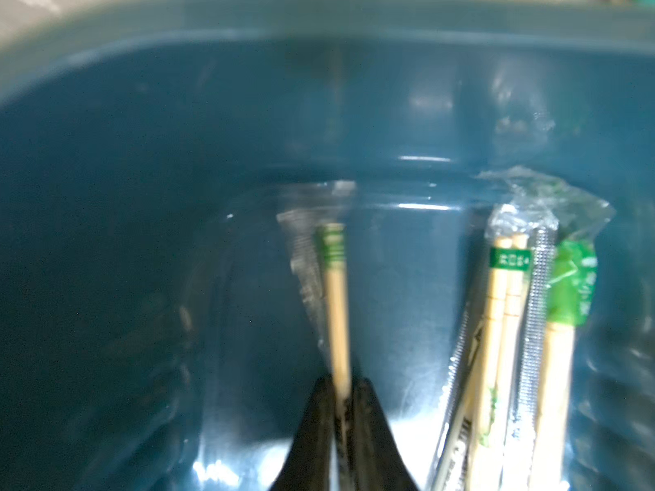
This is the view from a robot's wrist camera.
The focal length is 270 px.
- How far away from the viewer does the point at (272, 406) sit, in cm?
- approx. 9.4 cm
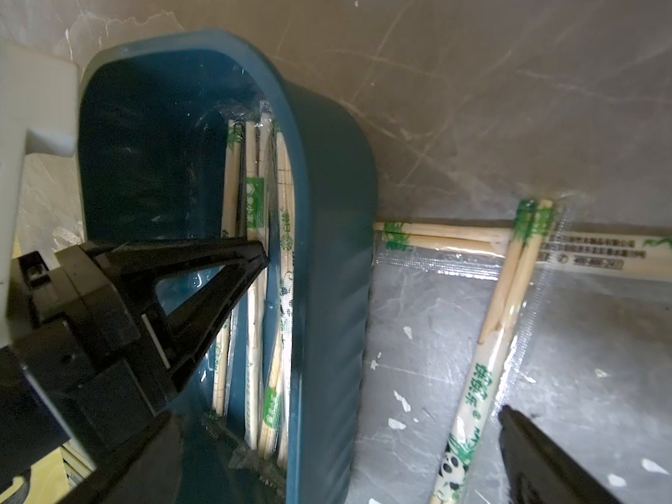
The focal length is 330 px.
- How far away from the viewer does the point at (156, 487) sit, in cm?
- approx. 8.7 cm
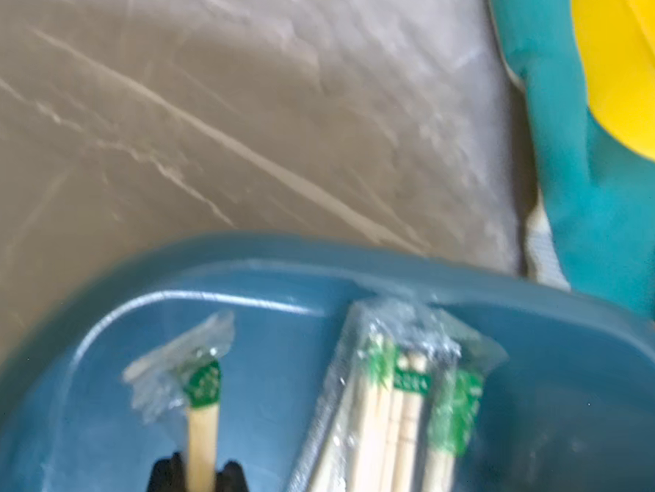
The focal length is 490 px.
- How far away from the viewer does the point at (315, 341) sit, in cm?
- approx. 15.7 cm
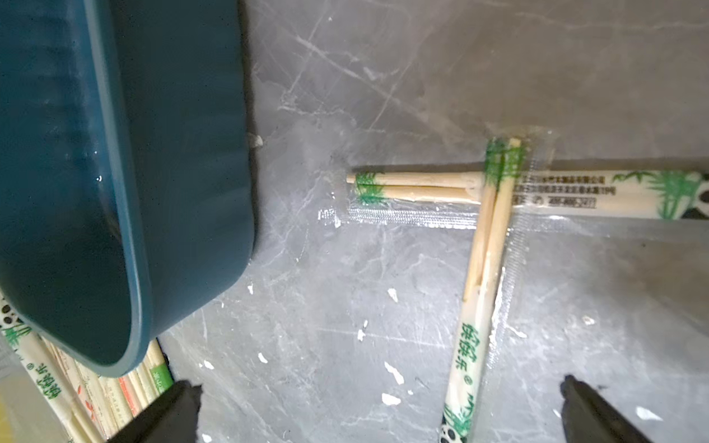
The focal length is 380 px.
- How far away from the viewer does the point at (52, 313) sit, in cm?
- approx. 19.4 cm
